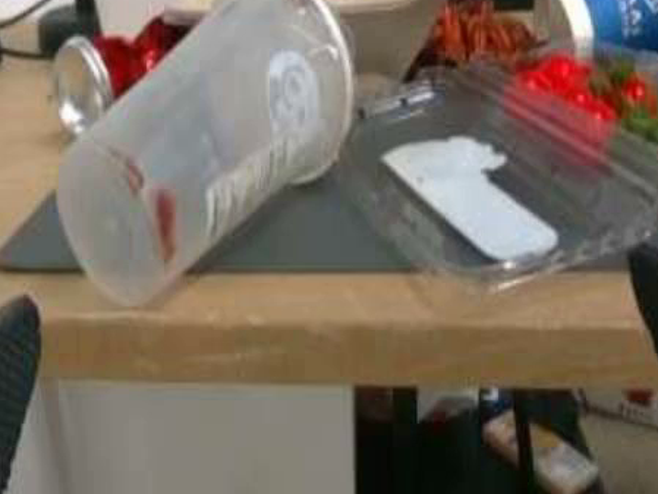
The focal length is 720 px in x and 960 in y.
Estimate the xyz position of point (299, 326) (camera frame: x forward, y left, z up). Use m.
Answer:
(0.266, 0.011, -0.022)

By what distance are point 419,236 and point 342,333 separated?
0.060 meters

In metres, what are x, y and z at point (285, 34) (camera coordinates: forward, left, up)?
(0.319, 0.020, 0.071)

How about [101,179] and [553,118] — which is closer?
[101,179]

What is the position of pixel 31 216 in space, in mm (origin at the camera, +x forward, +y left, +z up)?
(352, 152, 11)

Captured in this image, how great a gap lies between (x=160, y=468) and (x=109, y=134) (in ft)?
2.869

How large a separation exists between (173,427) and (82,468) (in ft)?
0.532

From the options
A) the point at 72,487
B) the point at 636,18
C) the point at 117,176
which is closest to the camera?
the point at 117,176

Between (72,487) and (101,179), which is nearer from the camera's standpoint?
(101,179)

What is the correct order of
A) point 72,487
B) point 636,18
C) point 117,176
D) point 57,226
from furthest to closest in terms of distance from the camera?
1. point 72,487
2. point 636,18
3. point 57,226
4. point 117,176

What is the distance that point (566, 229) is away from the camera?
306 mm

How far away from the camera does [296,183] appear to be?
1.214 feet

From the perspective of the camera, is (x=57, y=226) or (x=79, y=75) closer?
(x=57, y=226)

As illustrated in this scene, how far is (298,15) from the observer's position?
1.070ft

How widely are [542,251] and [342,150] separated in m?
0.130

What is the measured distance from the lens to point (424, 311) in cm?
27.2

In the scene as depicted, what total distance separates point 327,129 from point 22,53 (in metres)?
0.456

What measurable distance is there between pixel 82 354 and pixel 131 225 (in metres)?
0.047

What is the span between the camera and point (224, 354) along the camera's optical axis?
27.1cm

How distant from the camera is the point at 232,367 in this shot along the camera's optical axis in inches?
10.72

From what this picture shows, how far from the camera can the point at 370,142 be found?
40.4cm

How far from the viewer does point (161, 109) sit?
0.904 feet

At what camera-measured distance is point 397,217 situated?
0.318 meters
